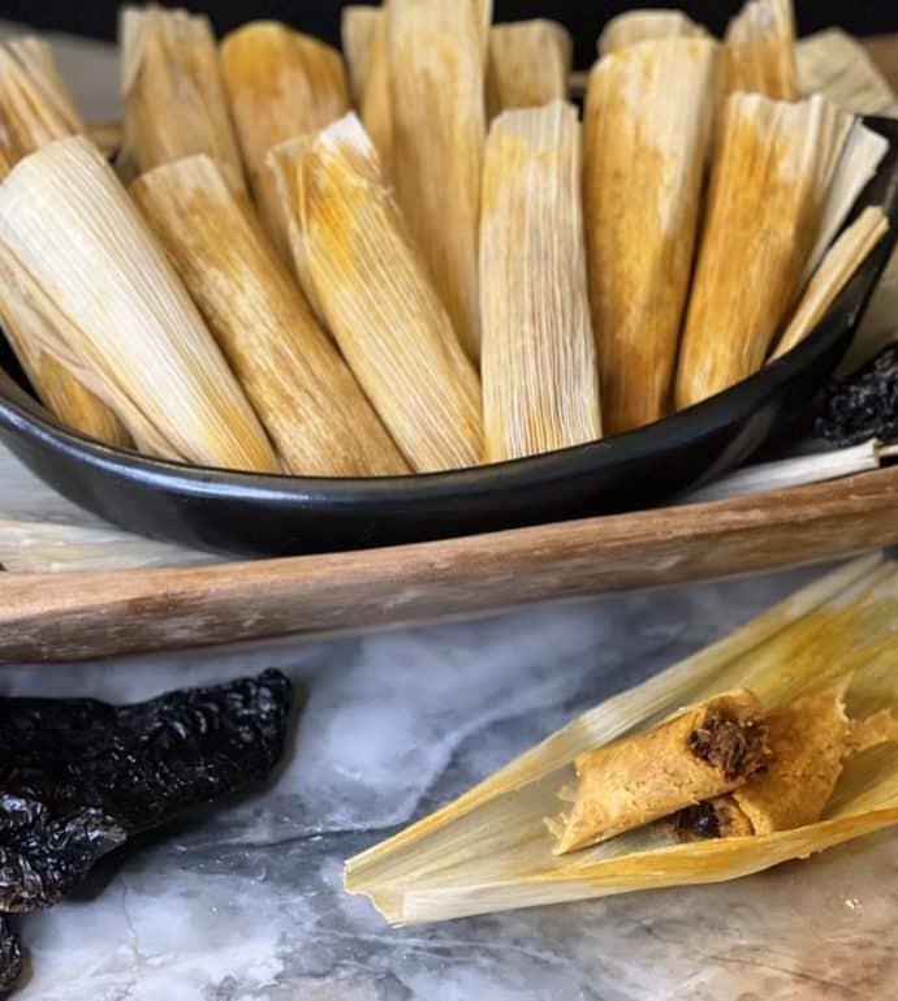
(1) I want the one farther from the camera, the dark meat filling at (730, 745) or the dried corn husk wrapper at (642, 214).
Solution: The dried corn husk wrapper
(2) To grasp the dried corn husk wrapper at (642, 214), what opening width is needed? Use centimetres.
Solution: About 3.6 centimetres
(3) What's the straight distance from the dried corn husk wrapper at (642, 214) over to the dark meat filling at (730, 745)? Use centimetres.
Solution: About 19.0 centimetres
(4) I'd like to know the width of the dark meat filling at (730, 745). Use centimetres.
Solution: About 2.2 centimetres
